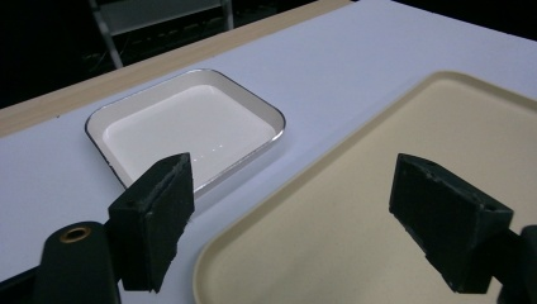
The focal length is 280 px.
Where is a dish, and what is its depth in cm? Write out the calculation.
Pixel: (185, 127)
Endpoints: (116, 175), (243, 89)
Span in the image = √((243 − 116)² + (175 − 89)²) = 153 px
Actual span ≈ 15.8 cm
Depth = focal length × actual span ÷ span in the image = 280 × 15.8 ÷ 153 = 28.9 cm
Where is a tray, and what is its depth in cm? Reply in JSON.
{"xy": [381, 209], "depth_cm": 22.1}
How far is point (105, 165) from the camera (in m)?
0.260
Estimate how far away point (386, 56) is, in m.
0.397
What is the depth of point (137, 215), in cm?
6.4
